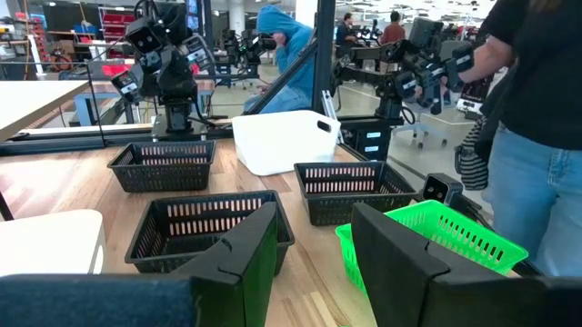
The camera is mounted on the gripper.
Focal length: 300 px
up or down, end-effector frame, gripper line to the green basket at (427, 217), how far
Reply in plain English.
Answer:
127 millimeters down in the tool frame.
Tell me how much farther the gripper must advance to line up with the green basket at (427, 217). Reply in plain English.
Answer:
Approximately 221 millimeters.
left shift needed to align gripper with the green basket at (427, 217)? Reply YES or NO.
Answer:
NO.
